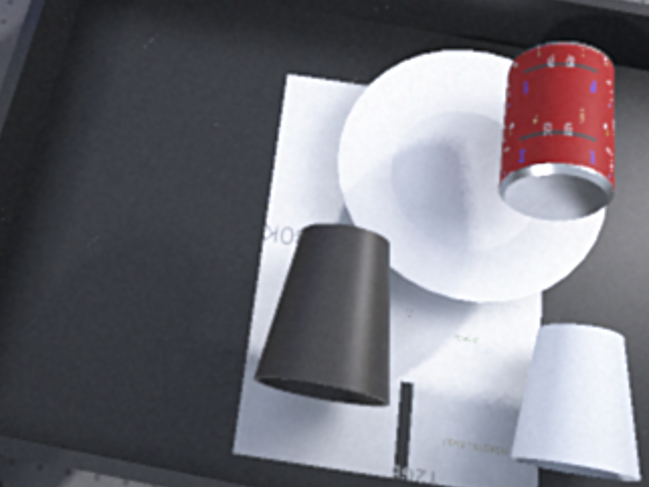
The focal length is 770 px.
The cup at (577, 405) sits fifty-one centimetres from the camera.
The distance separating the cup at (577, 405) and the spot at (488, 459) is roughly nine centimetres.
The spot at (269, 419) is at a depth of fifty-five centimetres.
